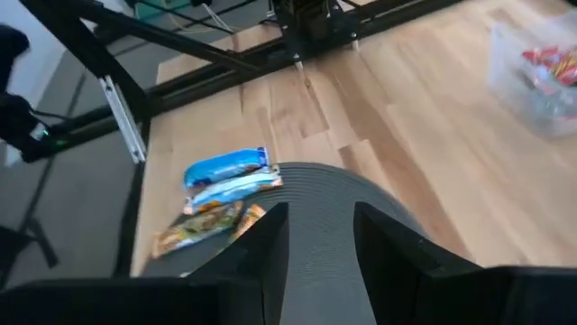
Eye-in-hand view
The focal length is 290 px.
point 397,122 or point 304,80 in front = point 397,122
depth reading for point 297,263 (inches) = 13
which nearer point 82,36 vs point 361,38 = point 82,36
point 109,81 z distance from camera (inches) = 19
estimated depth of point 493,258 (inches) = 11
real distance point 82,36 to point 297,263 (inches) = 18
